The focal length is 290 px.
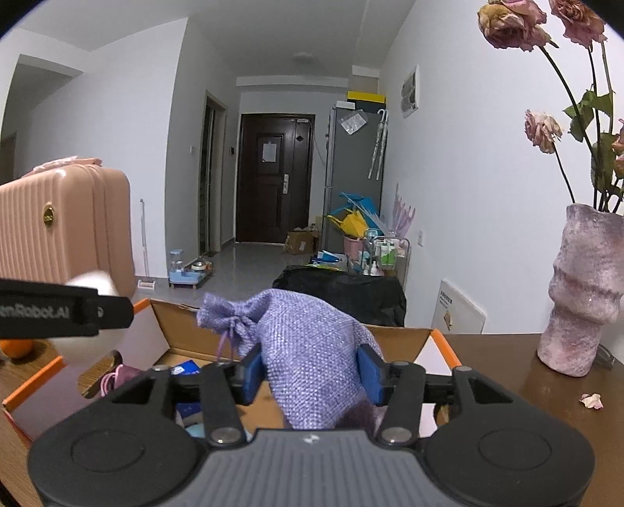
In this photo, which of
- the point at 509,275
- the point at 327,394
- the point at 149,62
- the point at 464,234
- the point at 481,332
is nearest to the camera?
the point at 327,394

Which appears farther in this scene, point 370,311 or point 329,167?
point 329,167

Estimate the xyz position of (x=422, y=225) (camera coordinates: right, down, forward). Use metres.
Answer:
(0.651, -0.334, 1.624)

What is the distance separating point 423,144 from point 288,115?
127.08 inches

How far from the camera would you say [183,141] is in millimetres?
2460

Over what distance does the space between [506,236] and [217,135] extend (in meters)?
3.788

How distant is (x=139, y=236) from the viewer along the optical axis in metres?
2.427

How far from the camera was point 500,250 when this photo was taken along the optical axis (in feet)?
2.766

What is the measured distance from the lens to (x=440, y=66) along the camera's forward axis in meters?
1.168

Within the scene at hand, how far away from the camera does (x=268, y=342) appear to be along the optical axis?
125 millimetres

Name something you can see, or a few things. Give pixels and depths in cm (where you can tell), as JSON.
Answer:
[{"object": "open cardboard box", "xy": [394, 335], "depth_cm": 29.1}, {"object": "purple drawstring pouch", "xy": [308, 343], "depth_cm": 12.2}, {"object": "vase", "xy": [581, 289]}]

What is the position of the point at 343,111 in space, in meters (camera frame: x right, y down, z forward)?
(0.296, -1.668, 2.484)

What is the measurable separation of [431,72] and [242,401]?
6.357 ft

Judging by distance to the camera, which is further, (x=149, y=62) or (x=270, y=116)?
(x=270, y=116)

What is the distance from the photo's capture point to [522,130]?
2.124 feet

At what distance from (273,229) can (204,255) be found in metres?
1.402

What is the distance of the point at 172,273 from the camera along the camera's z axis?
257.4 centimetres

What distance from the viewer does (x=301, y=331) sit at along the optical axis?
0.411 ft
